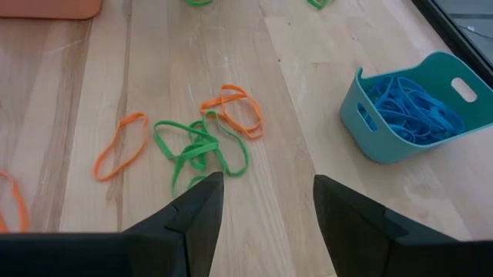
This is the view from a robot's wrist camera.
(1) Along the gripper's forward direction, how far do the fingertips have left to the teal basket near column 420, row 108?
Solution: roughly 17.7 cm
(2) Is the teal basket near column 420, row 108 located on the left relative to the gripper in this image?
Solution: no
